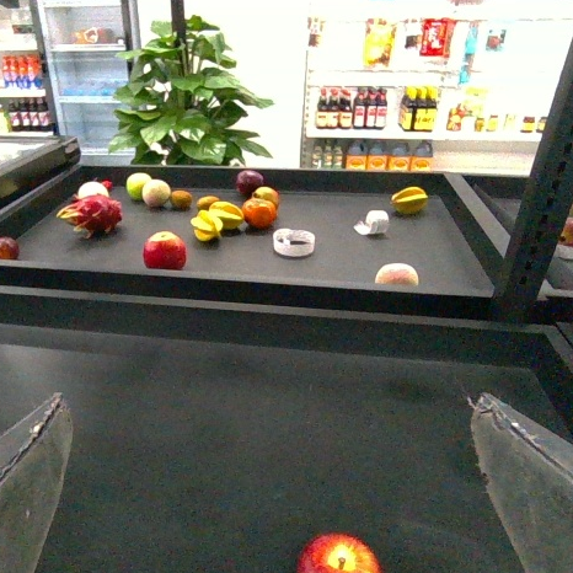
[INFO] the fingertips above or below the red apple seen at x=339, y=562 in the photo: above
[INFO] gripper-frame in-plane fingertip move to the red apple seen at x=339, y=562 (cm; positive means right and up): [10, -37]
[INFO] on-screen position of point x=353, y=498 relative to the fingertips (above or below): below
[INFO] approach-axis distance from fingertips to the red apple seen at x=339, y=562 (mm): 193
